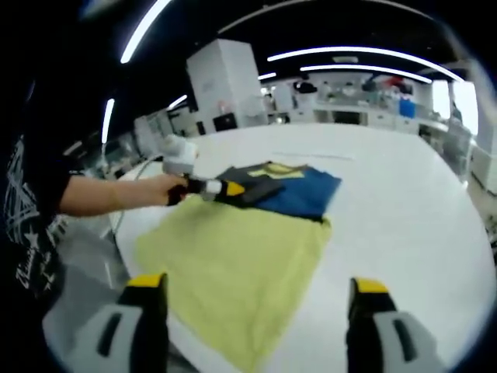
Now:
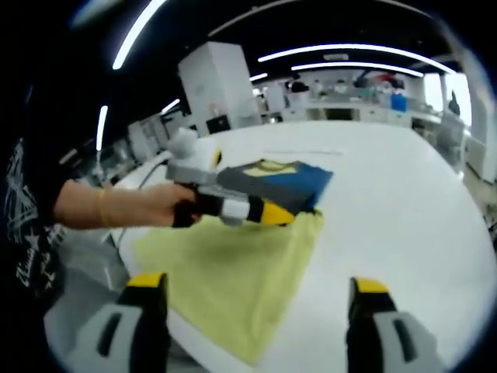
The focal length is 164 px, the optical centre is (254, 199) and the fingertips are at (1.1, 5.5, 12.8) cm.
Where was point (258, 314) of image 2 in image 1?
[260, 320]
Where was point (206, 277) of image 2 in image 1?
[207, 280]
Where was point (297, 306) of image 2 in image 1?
[301, 315]
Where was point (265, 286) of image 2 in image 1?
[268, 292]
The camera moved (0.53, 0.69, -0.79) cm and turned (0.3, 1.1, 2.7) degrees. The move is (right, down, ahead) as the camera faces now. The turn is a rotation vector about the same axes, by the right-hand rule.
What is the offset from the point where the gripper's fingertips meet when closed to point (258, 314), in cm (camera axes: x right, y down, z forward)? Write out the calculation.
Match in image 1: (260, 320)
Lens distortion: too large to triangulate
Depth ~ 15.6 cm
Right of the camera ~ 0.4 cm
Down from the camera ~ 13.2 cm
From the fingertips = (right, down, depth) - fingertips = (0.4, 13.2, 15.6) - (1.1, 5.5, 12.8) = (-0.7, 7.7, 2.8) cm
Would the fingertips close on that exact spot? no
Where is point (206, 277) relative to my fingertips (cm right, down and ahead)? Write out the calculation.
Match in image 1: (207, 280)
Lens distortion: too large to triangulate
Depth ~ 21.6 cm
Right of the camera ~ -7.2 cm
Down from the camera ~ 11.6 cm
From the fingertips = (right, down, depth) - fingertips = (-7.2, 11.6, 21.6) - (1.1, 5.5, 12.8) = (-8.3, 6.1, 8.8) cm
Would the fingertips close on that exact spot? no
